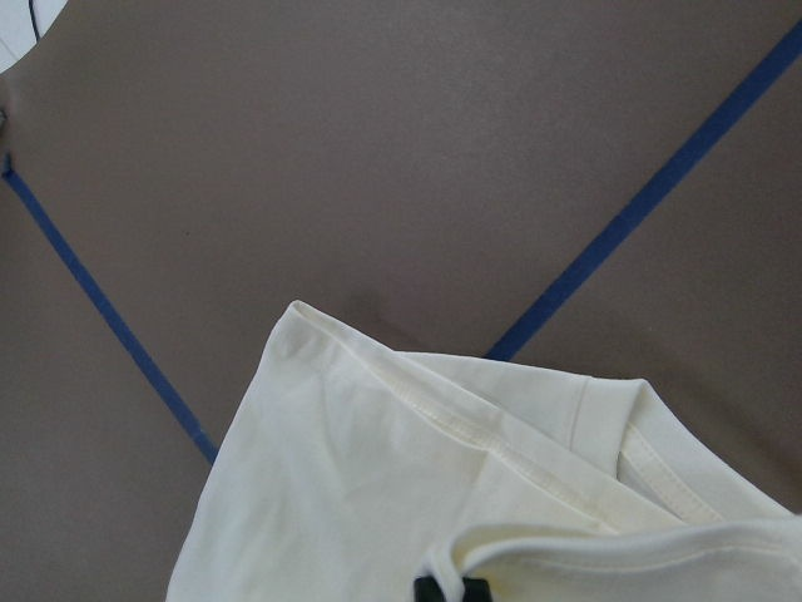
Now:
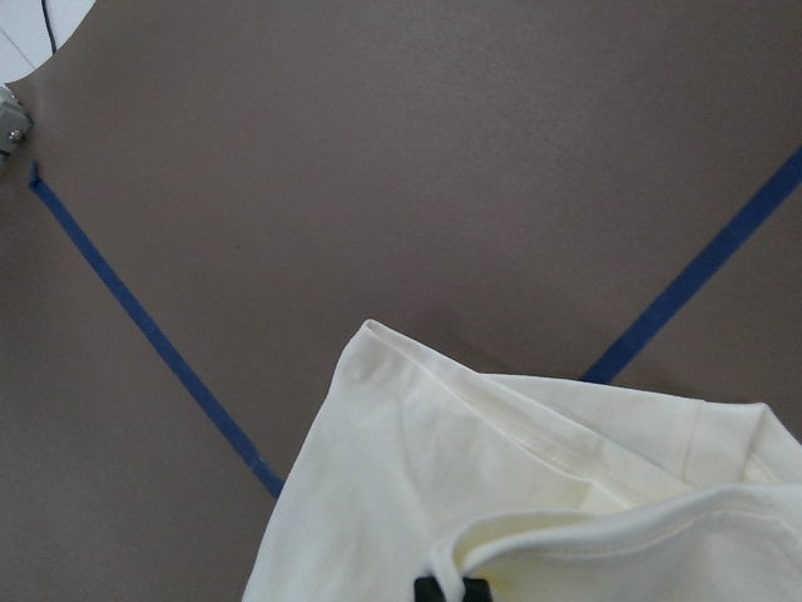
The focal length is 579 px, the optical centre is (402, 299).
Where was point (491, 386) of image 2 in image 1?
[405, 363]
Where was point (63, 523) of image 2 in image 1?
[24, 490]
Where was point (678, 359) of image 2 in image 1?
[571, 337]
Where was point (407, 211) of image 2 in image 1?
[337, 199]
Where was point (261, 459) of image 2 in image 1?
[202, 431]
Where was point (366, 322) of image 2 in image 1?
[293, 303]
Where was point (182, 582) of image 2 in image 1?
[127, 545]
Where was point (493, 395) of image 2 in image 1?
[404, 370]
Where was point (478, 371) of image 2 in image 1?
[394, 349]
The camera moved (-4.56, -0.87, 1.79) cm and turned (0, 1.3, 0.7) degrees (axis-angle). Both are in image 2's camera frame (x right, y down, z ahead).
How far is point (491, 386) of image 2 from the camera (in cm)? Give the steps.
Same point in image 1: (405, 363)
Lens distortion: small
Corrected for the turn = (405, 363) rotated by (0, -1.3, -0.7) degrees = (393, 363)
Shift in x = 393 - 491 = -98 px
Pixels from centre = 393 - 402 = -9 px
Depth = (focal length * move right - pixels from centre * move ahead) / shift = (579 * (-4.56) - (-9) * 1.79) / (-98) = (-2640.24 - (-16.11)) / (-98) = -2624.13 / (-98) = 26.8 cm
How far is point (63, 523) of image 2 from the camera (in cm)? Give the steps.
Same point in image 1: (24, 490)
Lens distortion: small
Corrected for the turn = (24, 490) rotated by (0, -1.3, -0.7) degrees = (7, 498)
Shift in x = 7 - 63 = -56 px
Pixels from centre = 7 - 402 = -395 px
Depth = (focal length * move right - pixels from centre * move ahead) / shift = (579 * (-4.56) - (-395) * 1.79) / (-56) = (-2640.24 - (-707.05)) / (-56) = -1933.19 / (-56) = 34.5 cm
